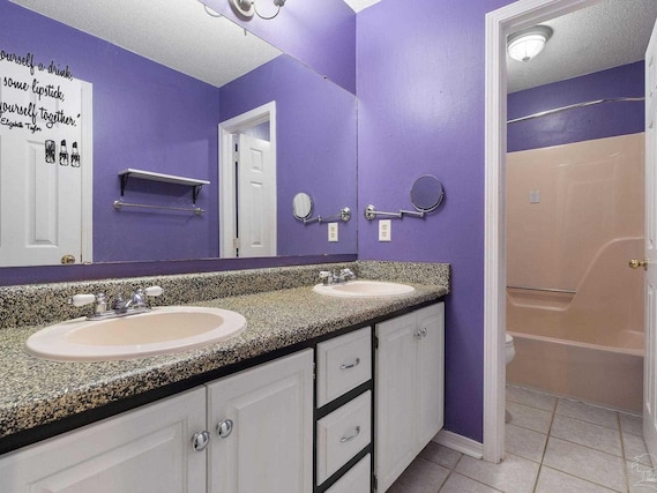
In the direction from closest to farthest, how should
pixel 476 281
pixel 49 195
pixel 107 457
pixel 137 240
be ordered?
pixel 107 457, pixel 49 195, pixel 137 240, pixel 476 281

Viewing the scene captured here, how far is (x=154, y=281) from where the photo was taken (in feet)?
3.50

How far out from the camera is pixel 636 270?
2.47 meters

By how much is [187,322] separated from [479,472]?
1.36 meters

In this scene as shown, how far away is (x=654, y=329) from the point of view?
1446 mm

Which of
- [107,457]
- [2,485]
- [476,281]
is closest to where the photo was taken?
[2,485]

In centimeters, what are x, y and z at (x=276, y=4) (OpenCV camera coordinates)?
(-23, -107, 147)

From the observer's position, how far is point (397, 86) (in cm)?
179

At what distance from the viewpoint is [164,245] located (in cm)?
117

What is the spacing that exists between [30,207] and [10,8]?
1.70ft

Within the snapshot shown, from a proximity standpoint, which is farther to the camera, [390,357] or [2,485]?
[390,357]

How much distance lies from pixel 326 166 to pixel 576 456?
1832 mm

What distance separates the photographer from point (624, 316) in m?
2.49

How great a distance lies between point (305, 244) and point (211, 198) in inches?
22.8

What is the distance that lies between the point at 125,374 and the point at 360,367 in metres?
0.70

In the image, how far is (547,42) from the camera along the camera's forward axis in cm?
230

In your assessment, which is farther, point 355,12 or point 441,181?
point 355,12

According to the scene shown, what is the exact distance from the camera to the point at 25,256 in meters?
0.89

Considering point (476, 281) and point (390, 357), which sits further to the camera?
point (476, 281)

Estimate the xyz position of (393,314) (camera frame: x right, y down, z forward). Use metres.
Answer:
(0.23, 0.25, 1.21)

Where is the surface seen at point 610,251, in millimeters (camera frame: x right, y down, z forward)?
(2140, 36, 2543)

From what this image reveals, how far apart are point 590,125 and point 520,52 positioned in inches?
37.3

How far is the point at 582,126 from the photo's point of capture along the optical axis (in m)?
2.70
